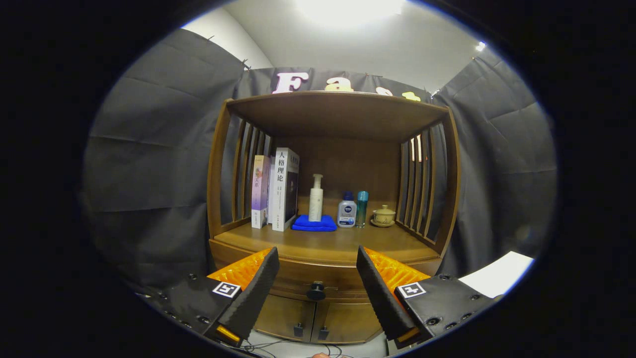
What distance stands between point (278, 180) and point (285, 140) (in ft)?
0.946

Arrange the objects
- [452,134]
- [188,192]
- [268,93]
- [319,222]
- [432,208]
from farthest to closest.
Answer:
[268,93], [188,192], [319,222], [432,208], [452,134]

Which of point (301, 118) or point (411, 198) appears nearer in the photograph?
point (301, 118)

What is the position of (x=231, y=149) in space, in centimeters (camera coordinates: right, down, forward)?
(-54.0, -24.7, 84.7)

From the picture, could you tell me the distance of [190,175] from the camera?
69.3 centimetres

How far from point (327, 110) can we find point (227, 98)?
1.073 meters

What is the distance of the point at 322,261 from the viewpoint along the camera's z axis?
0.939 feet

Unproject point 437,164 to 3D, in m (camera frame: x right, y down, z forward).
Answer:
(0.876, -0.187, 0.995)

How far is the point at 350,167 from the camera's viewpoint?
620 mm

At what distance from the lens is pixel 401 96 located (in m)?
1.149

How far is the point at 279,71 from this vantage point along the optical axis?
1.098 meters

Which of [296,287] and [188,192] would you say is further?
[188,192]

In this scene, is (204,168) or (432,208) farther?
(204,168)

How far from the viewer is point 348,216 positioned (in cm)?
51.5

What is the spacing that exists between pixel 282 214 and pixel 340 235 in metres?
0.177

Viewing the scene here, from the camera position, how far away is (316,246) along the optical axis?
0.354m

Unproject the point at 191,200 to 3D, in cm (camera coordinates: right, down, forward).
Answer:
(-72.5, 9.4, 68.6)

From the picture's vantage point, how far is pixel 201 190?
752 millimetres

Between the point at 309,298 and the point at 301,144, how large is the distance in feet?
1.954

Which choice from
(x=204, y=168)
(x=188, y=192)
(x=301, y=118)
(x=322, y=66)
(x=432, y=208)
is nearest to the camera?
(x=432, y=208)

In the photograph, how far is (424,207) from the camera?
39.4 cm

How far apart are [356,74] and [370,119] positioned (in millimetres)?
1264

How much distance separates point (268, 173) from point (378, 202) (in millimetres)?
424
